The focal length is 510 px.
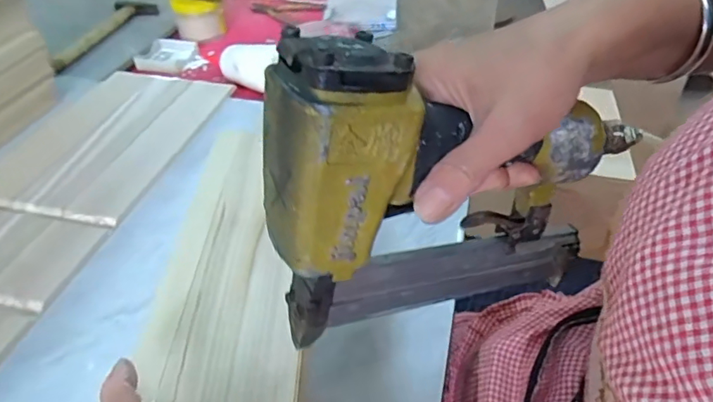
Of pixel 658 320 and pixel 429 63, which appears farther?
pixel 429 63

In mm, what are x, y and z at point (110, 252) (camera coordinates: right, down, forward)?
(-216, 45, 445)

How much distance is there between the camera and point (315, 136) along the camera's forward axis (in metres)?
0.197

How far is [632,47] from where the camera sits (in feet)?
0.854

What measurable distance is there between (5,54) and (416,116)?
0.555 metres

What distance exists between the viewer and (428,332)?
38.6 cm

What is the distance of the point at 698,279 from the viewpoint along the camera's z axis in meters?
0.153

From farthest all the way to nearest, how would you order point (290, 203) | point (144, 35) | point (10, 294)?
1. point (144, 35)
2. point (10, 294)
3. point (290, 203)

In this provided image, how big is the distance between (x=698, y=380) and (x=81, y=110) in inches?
26.48

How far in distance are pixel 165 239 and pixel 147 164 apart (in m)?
0.120

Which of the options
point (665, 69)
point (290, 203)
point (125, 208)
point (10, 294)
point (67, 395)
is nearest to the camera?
point (290, 203)

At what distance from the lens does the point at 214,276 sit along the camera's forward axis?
1.161 ft

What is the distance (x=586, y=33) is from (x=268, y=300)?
0.790 feet

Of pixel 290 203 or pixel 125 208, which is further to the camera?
pixel 125 208

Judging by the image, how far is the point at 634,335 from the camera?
175mm

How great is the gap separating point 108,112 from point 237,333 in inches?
16.93

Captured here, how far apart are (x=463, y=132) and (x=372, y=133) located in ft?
0.204

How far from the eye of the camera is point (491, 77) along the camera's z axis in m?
0.242

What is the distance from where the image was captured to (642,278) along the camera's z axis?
0.174 meters

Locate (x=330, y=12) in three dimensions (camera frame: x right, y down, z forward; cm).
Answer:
(-4.5, -33.0, 89.2)

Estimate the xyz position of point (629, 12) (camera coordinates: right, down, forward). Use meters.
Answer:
(0.133, -0.092, 0.248)

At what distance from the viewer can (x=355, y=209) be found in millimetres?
224

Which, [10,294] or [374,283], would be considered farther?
[10,294]
